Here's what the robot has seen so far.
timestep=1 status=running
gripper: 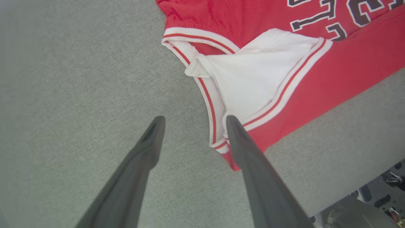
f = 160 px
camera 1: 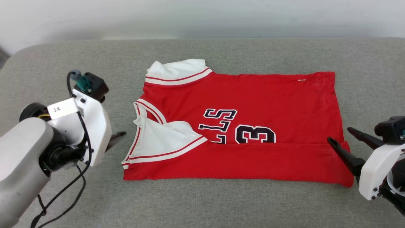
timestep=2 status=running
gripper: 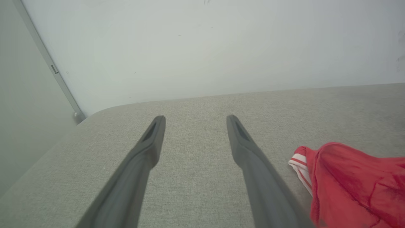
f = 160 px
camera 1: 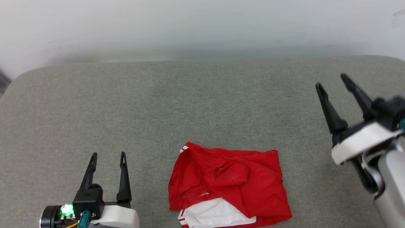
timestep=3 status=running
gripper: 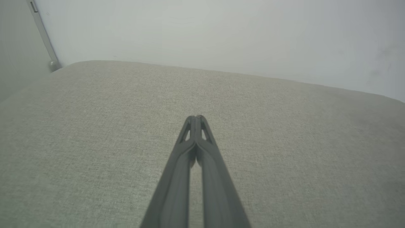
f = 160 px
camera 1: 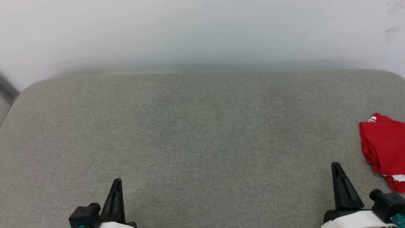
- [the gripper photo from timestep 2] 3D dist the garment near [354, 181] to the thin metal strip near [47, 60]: 966 millimetres.
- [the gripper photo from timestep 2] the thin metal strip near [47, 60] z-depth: 611 millimetres.
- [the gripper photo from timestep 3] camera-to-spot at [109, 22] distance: 578 millimetres.
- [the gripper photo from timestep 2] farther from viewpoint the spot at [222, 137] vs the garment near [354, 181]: The spot at [222, 137].
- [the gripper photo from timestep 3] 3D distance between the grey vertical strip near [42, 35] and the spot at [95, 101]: 639 millimetres.
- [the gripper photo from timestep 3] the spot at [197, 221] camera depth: 153 millimetres.
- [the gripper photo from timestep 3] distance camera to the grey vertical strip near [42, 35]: 598 millimetres.
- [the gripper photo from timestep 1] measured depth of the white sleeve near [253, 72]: 181 millimetres.
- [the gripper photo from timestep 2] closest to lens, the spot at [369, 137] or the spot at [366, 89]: The spot at [369, 137].
